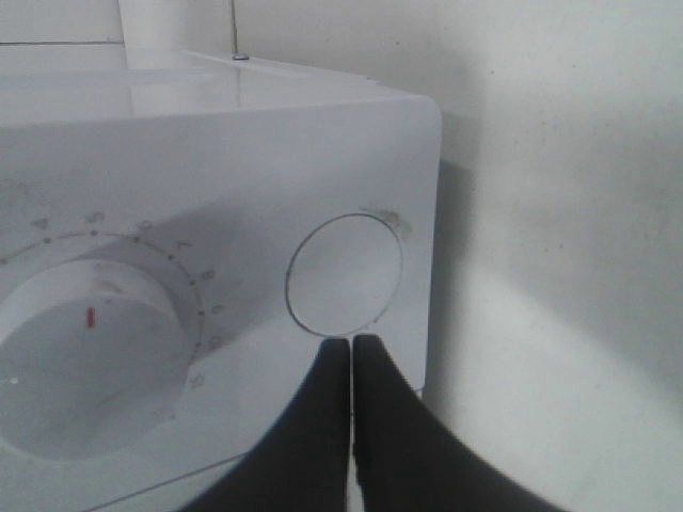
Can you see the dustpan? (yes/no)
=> no
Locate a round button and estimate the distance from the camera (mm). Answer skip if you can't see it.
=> [344, 273], 142 mm
